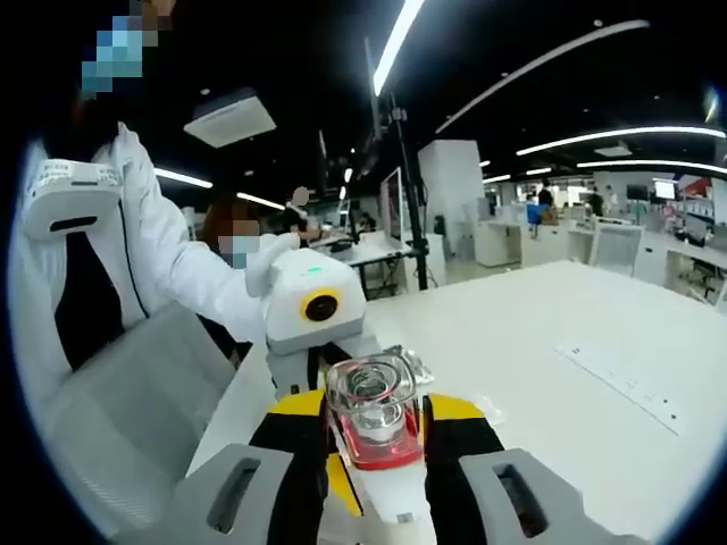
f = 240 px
distant one of the point at (569,189), the table @ (545,363) - The point at (569,189)
line length the point at (335,393) to the table @ (545,363) - 34.9 centimeters
distance camera to the point at (324,259) - 16.0 centimeters
